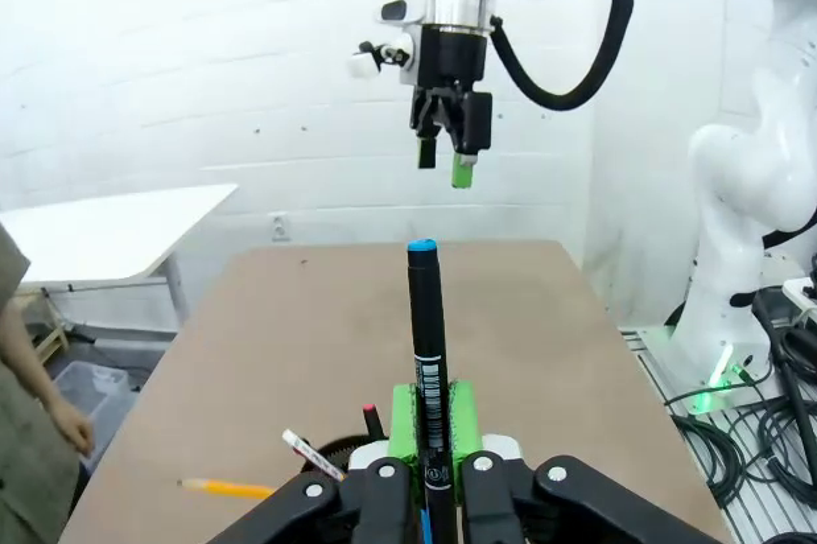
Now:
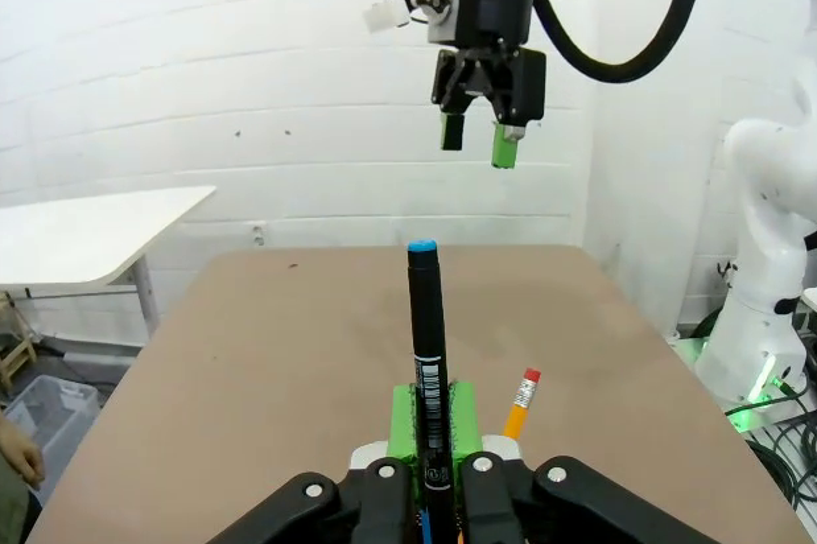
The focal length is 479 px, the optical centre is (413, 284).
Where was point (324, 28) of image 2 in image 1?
[334, 31]
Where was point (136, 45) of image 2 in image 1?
[157, 50]
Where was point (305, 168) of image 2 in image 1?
[321, 162]
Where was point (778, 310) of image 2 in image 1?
[733, 304]
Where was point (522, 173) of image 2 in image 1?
[524, 164]
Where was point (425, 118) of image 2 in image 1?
hidden
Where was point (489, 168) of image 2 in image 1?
[494, 160]
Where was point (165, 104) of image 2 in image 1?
[187, 106]
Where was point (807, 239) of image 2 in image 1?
[764, 238]
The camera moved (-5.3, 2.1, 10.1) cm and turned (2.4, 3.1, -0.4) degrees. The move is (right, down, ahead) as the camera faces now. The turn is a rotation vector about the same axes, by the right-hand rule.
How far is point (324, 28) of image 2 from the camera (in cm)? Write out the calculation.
In image 1: (334, 31)
Lens distortion: too large to triangulate
Depth: about 134.2 cm
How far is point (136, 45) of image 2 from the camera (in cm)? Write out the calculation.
In image 1: (157, 50)
Lens distortion: too large to triangulate
Depth: about 131.4 cm
